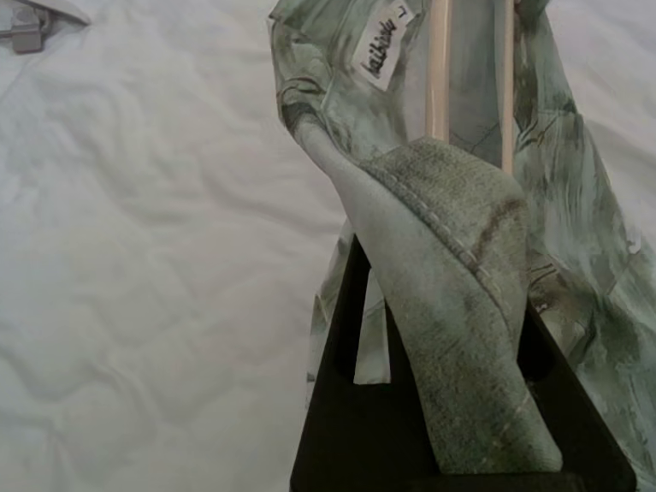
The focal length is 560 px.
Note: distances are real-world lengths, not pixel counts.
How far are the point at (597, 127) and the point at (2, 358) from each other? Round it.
Somewhere around 19 in.
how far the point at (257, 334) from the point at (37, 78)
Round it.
About 14 in.
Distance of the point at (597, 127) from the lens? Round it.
Somewhere near 17 in.
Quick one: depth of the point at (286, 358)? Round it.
That's 15 in.
